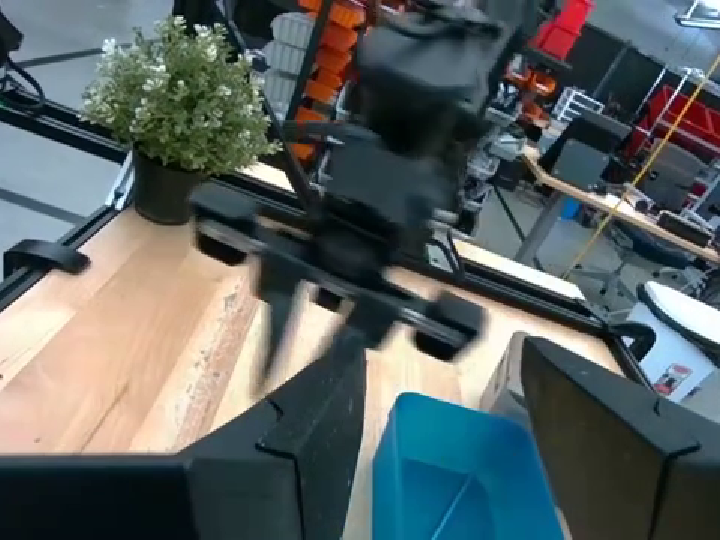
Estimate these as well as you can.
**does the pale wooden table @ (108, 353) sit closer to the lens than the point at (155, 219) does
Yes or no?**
Yes.

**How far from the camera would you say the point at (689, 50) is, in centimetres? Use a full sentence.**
Along the camera's viewing axis, the point at (689, 50) is 451.0 centimetres out.

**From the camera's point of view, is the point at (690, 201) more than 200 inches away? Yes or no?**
No.

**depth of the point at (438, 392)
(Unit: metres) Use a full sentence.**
From the viewpoint of this photo, the point at (438, 392) is 0.516 metres away.

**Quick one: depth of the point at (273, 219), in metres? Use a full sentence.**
Measured from the camera, the point at (273, 219) is 0.693 metres away.

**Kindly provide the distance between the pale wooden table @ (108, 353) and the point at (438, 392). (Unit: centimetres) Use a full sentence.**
The direct distance between the pale wooden table @ (108, 353) and the point at (438, 392) works out to 31.5 centimetres.

